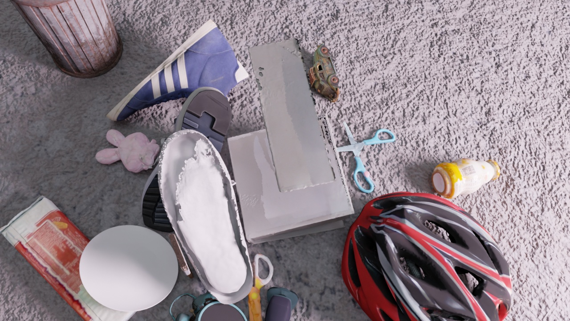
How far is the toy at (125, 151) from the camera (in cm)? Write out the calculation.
Edge pixels: (97, 152), (152, 167)
Real size across the view ≈ 9.1 cm
Size in the image = sqrt((152 - 97)^2 + (167 - 152)^2) = 57 px
Focal length ≈ 410 px
Distance from the camera = focal length * real size / size in the image = 410 * 9.1 / 57 = 65.5 cm
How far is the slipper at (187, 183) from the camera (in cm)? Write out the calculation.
Edge pixels: (177, 131), (234, 303)
Real size across the view ≈ 25.0 cm
Size in the image = sqrt((234 - 177)^2 + (303 - 131)^2) = 181 px
Distance from the camera = focal length * real size / size in the image = 410 * 25.0 / 181 = 56.6 cm
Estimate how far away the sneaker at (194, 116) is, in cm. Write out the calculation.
Edge pixels: (220, 90), (154, 229)
Real size across the view ≈ 23.8 cm
Size in the image = sqrt((220 - 154)^2 + (229 - 90)^2) = 154 px
Distance from the camera = focal length * real size / size in the image = 410 * 23.8 / 154 = 63.4 cm
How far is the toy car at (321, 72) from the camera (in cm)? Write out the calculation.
Edge pixels: (317, 47), (335, 101)
Real size across the view ≈ 10.4 cm
Size in the image = sqrt((335 - 317)^2 + (101 - 47)^2) = 57 px
Distance from the camera = focal length * real size / size in the image = 410 * 10.4 / 57 = 74.8 cm
